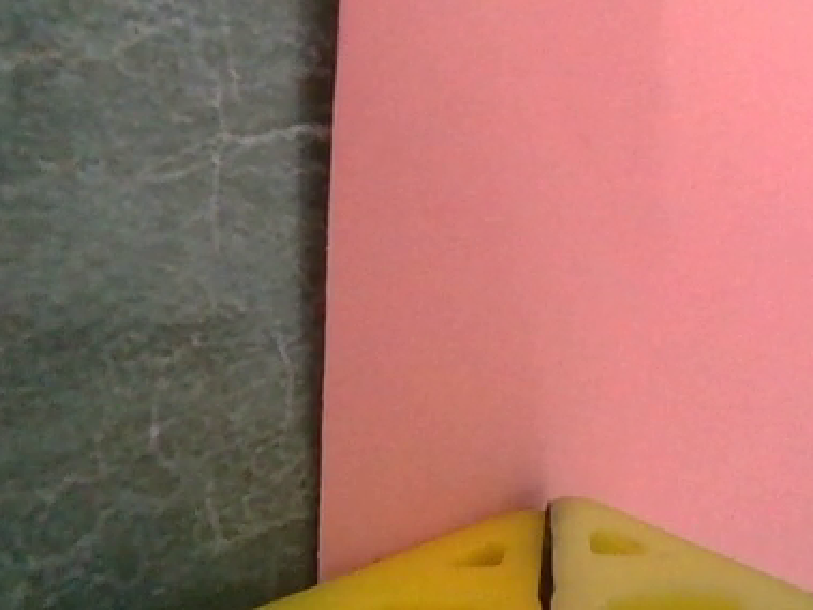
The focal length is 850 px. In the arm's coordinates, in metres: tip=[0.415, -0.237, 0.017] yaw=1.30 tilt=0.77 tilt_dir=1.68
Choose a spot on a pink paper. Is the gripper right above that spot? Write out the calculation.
Pink paper: pixel (614, 183)
Where the gripper would land: (536, 541)
Error right in the image ≈ 0.011 m
Error up in the image ≈ 0.039 m
Image right, in the arm's axes = (cos(yaw), sin(yaw)) = (cos(1.30), sin(1.30)) = (0.267, 0.964)
Image up, in the arm's axes = (-sin(yaw), cos(yaw)) = (-0.964, 0.267)
Move = error right · image right + error up · image up = 0.011 · (0.267, 0.964) + 0.039 · (-0.964, 0.267) = (-0.035, 0.021) m
New position = tip + move = (0.415, -0.237) + (-0.035, 0.021) = (0.380, -0.216) m
Length of the move = √((-0.035)² + 0.021²) = 0.041 m
Lined up (within 0.02 m)? 0.041 ≥ 0.02, so no
